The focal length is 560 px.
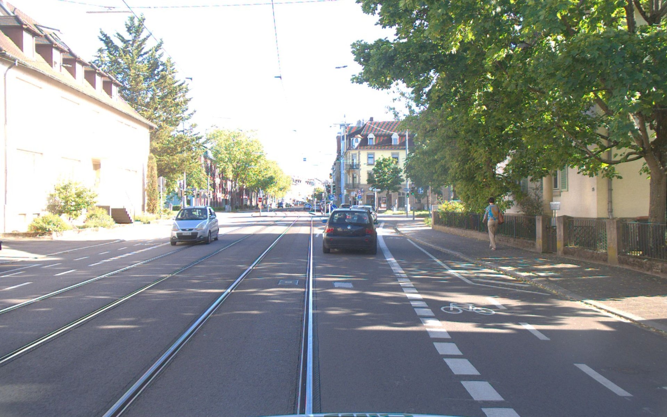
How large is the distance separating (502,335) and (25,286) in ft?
30.6

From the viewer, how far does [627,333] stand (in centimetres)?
709

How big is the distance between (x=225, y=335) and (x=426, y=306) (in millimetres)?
3382

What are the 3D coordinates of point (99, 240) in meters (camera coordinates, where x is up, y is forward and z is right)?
(-1.57, 26.21, -11.17)

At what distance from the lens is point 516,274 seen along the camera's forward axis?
12.8 metres

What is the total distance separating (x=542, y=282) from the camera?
37.6 feet

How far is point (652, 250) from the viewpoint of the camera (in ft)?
39.5

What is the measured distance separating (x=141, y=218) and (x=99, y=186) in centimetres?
486

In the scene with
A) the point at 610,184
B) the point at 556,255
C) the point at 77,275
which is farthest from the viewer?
the point at 610,184

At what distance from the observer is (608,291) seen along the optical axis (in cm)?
1023

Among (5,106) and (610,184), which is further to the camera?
(5,106)

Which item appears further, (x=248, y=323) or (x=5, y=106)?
(x=5, y=106)

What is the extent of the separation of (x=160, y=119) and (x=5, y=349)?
43.4 meters

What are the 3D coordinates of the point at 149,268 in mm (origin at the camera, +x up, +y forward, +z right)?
(-1493, 13882, -4697)

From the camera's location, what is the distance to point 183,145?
50.2 m

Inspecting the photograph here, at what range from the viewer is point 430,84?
1326 centimetres

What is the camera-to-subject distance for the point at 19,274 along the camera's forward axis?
44.1 feet

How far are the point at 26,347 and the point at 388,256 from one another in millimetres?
11620

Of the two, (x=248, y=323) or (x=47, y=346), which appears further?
(x=248, y=323)

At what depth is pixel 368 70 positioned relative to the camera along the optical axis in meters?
13.0

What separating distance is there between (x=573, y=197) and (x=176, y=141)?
39274 mm

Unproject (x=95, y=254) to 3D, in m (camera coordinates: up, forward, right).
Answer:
(-1.58, 18.99, -8.24)

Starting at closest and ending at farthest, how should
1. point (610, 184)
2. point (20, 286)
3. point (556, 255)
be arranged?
point (20, 286) < point (556, 255) < point (610, 184)
